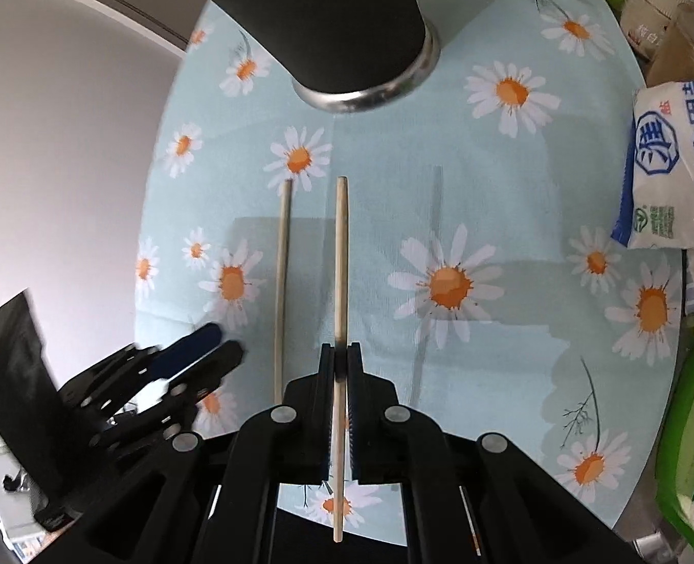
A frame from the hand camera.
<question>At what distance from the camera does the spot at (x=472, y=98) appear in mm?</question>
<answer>165 mm</answer>
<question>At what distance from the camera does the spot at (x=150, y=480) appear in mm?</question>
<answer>50 mm</answer>
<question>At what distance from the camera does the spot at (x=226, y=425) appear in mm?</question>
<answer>231 mm</answer>
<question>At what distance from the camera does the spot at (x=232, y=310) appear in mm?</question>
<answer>229 mm</answer>
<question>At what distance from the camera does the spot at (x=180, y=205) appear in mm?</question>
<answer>260 mm</answer>
